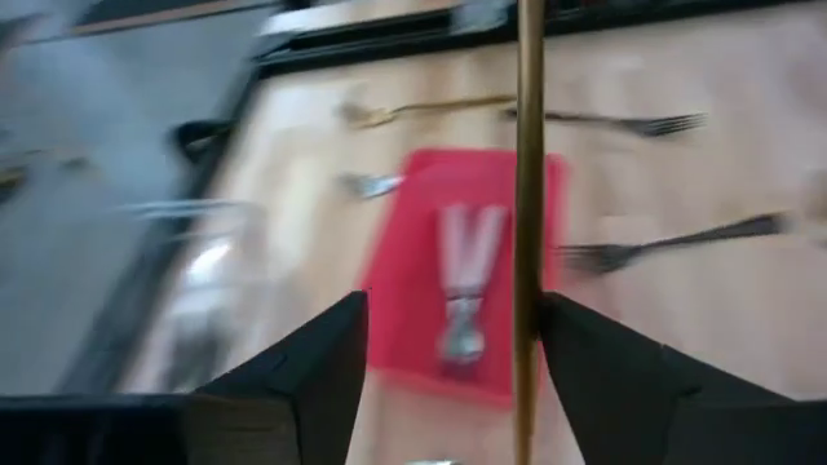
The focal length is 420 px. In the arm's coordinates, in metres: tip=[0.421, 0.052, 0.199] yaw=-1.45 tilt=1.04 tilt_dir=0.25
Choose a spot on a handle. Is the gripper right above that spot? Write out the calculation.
Handle: at (765, 225)
Where the gripper would land: (500, 461)
Gap right in the picture ≈ 0.220 m
Gap up in the picture ≈ 0.153 m
Picture right, in the arm's axes = (cos(yaw), sin(yaw)) = (cos(-1.45), sin(-1.45)) = (0.121, -0.993)
Picture up, in the arm's axes = (-sin(yaw), cos(yaw)) = (0.993, 0.121)
Move = gap right * picture right + gap up * picture up = 0.220 * (0.121, -0.993) + 0.153 * (0.993, 0.121) = (0.179, -0.200) m
New position = tip + move = (0.421, 0.052) + (0.179, -0.200) = (0.600, -0.148) m
Length of the move = sqrt(0.179^2 + (-0.200)^2) = 0.268 m
Lined up (within 0.02 m)? 0.268 >= 0.02, so no
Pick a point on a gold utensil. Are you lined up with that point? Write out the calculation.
Gold utensil: at (363, 116)
Where the gripper would land: (500, 461)
Gap right in the picture ≈ -0.115 m
Gap up in the picture ≈ 0.365 m
Picture right, in the arm's axes = (cos(yaw), sin(yaw)) = (cos(-1.45), sin(-1.45)) = (0.121, -0.993)
Picture up, in the arm's axes = (-sin(yaw), cos(yaw)) = (0.993, 0.121)
Move = gap right * picture right + gap up * picture up = -0.115 * (0.121, -0.993) + 0.365 * (0.993, 0.121) = (0.349, 0.158) m
New position = tip + move = (0.421, 0.052) + (0.349, 0.158) = (0.770, 0.210) m
Length of the move = sqrt(0.349^2 + 0.158^2) = 0.383 m
Lined up (within 0.02 m)? 0.383 >= 0.02, so no
